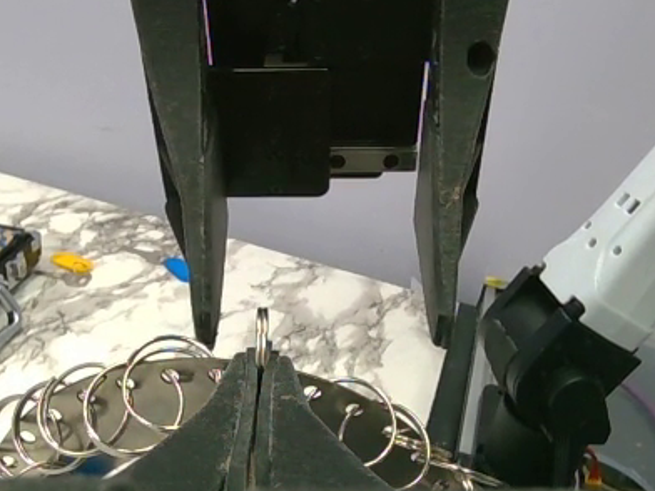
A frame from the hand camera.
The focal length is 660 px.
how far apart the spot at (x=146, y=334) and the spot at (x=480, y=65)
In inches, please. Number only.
17.1
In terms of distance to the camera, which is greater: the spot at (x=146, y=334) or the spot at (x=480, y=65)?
spot at (x=146, y=334)
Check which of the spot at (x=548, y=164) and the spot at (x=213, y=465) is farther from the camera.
spot at (x=548, y=164)
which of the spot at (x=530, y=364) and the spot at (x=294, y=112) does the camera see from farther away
spot at (x=530, y=364)
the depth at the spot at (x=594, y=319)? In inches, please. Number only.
14.9
